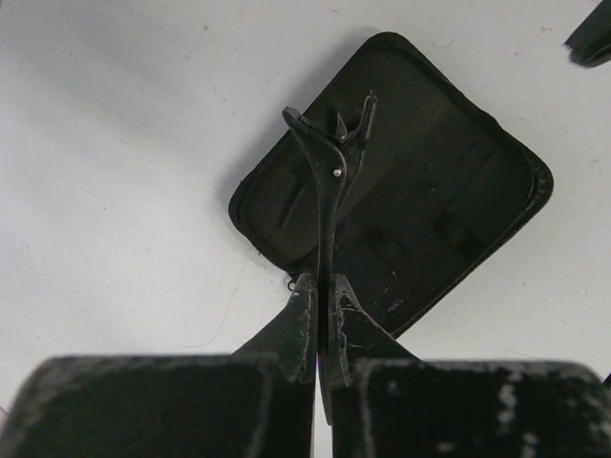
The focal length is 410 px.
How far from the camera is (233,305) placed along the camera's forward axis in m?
0.412

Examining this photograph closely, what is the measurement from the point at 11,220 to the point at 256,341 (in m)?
0.534

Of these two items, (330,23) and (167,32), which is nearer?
(330,23)

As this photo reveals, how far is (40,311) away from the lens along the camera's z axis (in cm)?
50.0

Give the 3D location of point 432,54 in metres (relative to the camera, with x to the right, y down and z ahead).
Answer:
(0.104, -0.142, 0.328)

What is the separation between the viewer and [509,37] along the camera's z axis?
307mm

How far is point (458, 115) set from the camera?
1.046 ft

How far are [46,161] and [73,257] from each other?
0.111 m

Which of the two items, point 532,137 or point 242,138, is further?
point 242,138

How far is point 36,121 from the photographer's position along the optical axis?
0.474 m

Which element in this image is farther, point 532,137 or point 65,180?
point 65,180

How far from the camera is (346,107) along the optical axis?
1.100 ft

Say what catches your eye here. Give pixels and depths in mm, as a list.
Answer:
- thin black clip (328,176): 113 mm
- open black case (458,191): 317 mm

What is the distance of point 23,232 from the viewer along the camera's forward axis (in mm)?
497

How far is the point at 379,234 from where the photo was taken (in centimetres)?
34.5

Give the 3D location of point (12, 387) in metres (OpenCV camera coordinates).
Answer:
(-0.361, 0.197, 0.528)

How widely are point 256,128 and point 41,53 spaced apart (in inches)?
10.69

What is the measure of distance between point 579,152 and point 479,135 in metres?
0.076
